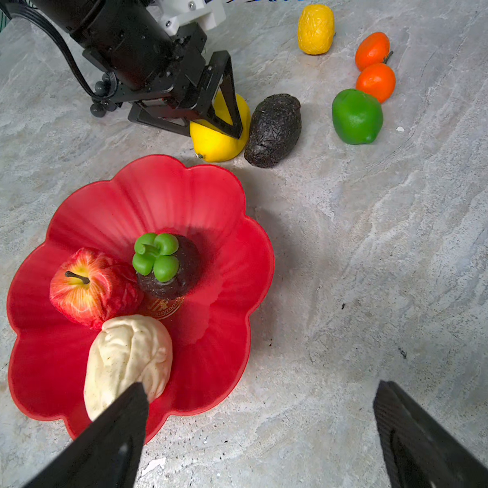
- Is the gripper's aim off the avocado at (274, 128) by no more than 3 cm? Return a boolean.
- False
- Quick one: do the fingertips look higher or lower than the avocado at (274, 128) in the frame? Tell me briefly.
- The fingertips are lower in the frame.
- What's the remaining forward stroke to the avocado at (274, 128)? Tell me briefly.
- Estimated 25.1 cm.
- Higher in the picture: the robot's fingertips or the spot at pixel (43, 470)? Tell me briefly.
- In the picture, the robot's fingertips appear higher than the spot at pixel (43, 470).
